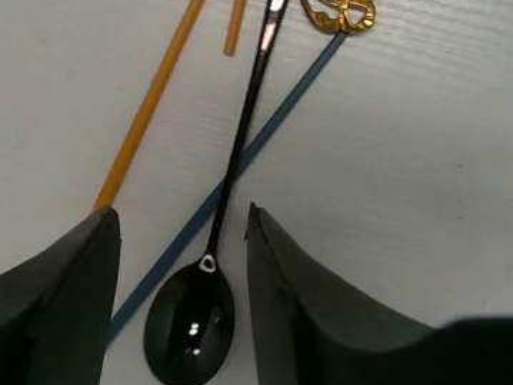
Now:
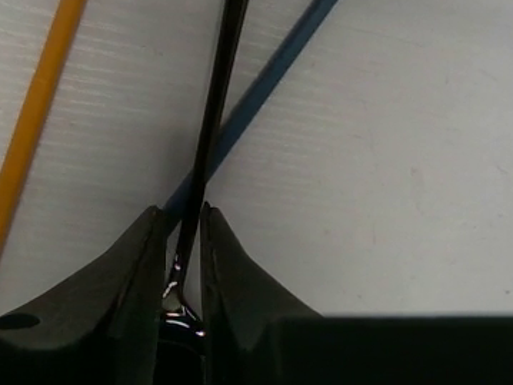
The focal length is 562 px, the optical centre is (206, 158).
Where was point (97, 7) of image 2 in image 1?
[181, 69]
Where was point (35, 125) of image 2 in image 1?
[138, 135]
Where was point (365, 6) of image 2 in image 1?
[337, 77]
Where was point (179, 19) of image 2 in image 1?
[226, 78]
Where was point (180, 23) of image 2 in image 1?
[227, 81]
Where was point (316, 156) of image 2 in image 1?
[307, 170]
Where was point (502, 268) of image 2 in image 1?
[442, 267]
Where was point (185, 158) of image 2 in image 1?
[224, 164]
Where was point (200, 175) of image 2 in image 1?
[232, 175]
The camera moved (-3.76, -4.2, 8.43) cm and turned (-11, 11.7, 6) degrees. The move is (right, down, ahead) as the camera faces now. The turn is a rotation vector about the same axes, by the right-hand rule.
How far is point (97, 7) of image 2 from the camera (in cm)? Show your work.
Same point in image 1: (181, 69)
Lens distortion: small
With the camera's turn undone = (181, 69) rotated by (11, -11.7, -6) degrees = (43, -42)
Parallax in x = 43 - 97 = -54 px
Pixels from centre = 43 - 206 = -163 px
Depth = (focal length × move right - pixels from centre × move ahead) / parallax = (562 × (-3.76) - (-163) × 8.43) / (-54) = (-2113.12 - (-1374.09)) / (-54) = -739.03 / (-54) = 13.7 cm
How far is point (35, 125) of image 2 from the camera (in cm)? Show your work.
Same point in image 1: (138, 135)
Lens distortion: small
With the camera's turn undone = (138, 135) rotated by (11, -11.7, -6) degrees = (5, 35)
Parallax in y = 35 - 125 = -90 px
Pixels from centre = 35 - 158 = -123 px
Depth = (focal length × move down - pixels from centre × move ahead) / parallax = (562 × (-4.2) - (-123) × 8.43) / (-90) = (-2360.4 - (-1036.89)) / (-90) = -1323.51 / (-90) = 14.7 cm
